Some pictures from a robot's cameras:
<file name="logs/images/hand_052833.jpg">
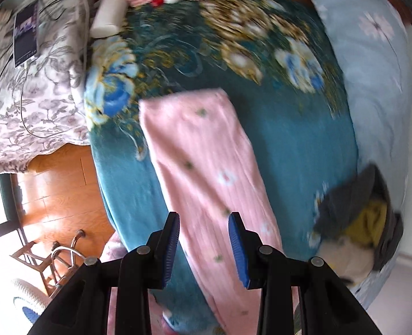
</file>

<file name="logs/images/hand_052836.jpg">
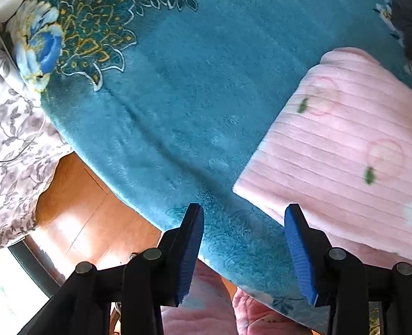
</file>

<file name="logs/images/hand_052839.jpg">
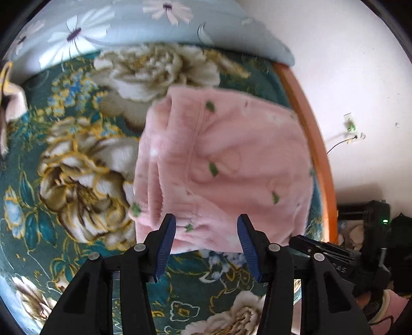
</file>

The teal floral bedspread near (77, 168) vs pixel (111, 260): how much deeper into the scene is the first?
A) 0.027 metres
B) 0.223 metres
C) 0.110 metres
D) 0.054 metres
C) 0.110 metres
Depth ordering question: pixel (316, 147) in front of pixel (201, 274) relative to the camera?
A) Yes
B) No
B) No
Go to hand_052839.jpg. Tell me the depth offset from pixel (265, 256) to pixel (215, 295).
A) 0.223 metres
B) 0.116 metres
B) 0.116 metres
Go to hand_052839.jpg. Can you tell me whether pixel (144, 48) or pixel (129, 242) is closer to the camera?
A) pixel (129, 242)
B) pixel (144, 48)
A) pixel (129, 242)
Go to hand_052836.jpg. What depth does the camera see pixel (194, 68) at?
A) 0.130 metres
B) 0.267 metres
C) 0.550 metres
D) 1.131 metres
B) 0.267 metres
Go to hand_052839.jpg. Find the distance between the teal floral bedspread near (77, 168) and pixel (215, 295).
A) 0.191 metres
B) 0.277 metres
B) 0.277 metres
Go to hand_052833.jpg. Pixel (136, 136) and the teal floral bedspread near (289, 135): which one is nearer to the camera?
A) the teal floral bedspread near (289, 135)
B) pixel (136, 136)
B) pixel (136, 136)
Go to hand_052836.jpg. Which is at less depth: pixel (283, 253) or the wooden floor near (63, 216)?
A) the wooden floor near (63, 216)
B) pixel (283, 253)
B) pixel (283, 253)
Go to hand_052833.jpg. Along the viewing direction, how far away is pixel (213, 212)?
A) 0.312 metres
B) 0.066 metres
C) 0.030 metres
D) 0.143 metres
A) 0.312 metres
